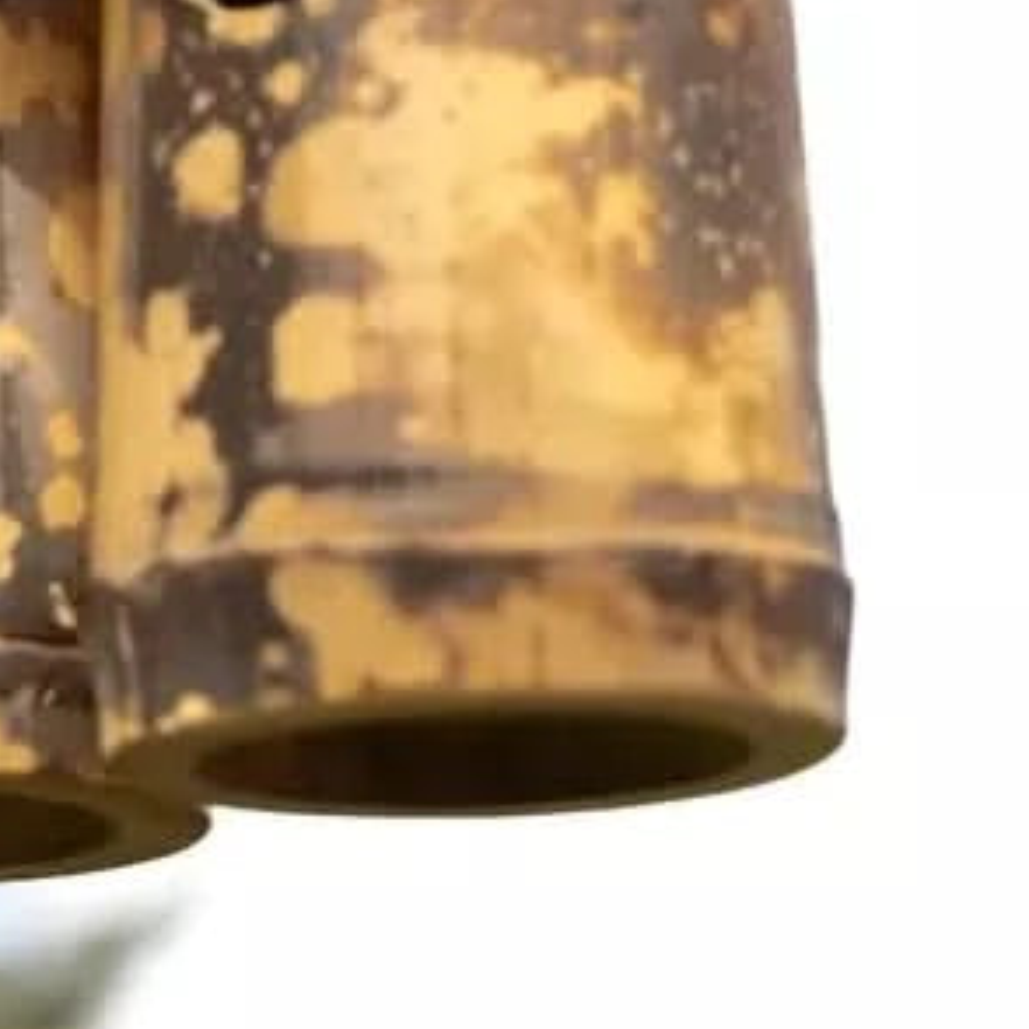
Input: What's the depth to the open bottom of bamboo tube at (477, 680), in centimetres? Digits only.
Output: 67.1
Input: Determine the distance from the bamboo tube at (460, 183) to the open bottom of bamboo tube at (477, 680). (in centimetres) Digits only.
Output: 5.4
